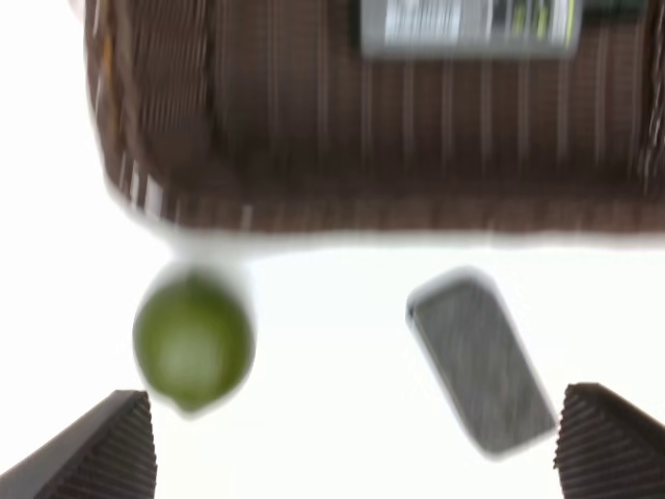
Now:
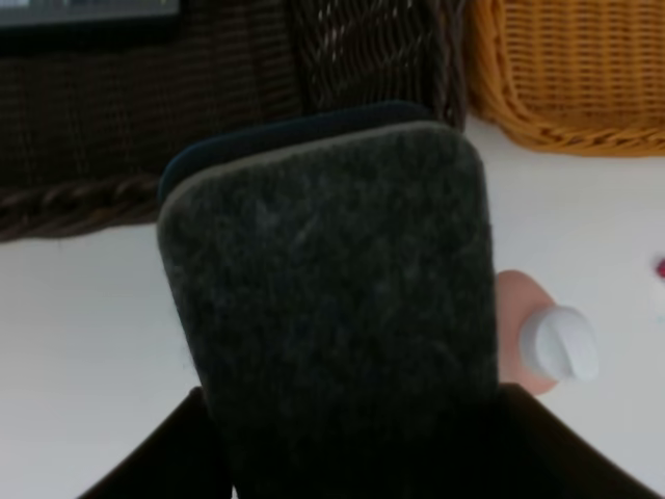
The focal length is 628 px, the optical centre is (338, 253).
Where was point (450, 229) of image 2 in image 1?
moved
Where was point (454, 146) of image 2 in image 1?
moved
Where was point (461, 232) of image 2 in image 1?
moved
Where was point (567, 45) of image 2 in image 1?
out of view
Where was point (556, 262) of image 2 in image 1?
out of view
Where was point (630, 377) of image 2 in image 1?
out of view
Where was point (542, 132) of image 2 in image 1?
out of view
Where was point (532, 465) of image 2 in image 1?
on the gripper
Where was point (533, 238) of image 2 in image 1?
out of view
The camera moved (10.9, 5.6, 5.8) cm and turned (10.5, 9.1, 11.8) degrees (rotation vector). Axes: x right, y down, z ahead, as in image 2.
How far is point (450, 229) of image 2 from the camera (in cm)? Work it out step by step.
Match in image 1: it moved, so can't triangulate
Estimated depth ≈ 8.9 cm
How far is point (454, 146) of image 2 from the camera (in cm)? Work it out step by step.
Match in image 1: it moved, so can't triangulate
Estimated depth ≈ 8.7 cm
